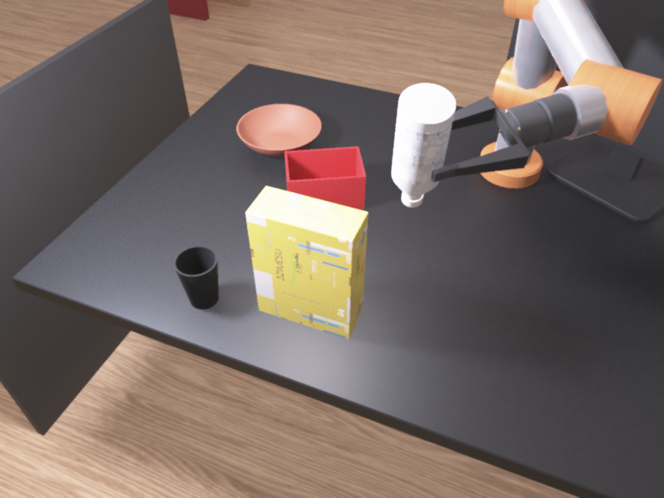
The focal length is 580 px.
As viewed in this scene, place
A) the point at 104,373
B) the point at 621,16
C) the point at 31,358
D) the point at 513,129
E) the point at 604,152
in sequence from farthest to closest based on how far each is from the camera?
the point at 104,373 → the point at 31,358 → the point at 604,152 → the point at 621,16 → the point at 513,129

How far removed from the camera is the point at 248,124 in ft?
4.07

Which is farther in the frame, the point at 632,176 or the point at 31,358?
the point at 31,358

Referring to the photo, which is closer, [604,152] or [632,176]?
[632,176]

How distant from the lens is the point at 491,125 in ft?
4.23

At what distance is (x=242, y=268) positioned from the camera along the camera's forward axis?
0.97 metres

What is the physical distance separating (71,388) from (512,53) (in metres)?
1.38

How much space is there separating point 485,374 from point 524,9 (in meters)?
0.56

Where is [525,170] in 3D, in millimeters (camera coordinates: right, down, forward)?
(374, -151, 1112)

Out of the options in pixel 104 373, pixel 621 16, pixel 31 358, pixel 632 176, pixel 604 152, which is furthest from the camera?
pixel 104 373

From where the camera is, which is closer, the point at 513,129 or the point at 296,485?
the point at 513,129

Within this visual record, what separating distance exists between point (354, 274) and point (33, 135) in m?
0.82

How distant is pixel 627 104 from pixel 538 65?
24.4 cm

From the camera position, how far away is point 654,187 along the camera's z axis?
111.5cm

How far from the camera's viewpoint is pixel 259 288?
86.8cm

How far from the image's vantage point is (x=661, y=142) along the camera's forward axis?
3.387 feet

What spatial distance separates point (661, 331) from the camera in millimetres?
879

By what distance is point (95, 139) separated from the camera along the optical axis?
137.9 cm

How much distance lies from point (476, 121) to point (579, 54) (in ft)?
0.58

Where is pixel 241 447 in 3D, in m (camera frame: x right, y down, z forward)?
(-0.232, 0.508, 1.475)

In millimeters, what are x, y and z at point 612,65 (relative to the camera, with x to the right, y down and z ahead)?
(380, -249, 782)

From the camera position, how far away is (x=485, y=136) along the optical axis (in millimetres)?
1258

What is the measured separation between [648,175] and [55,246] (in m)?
1.13
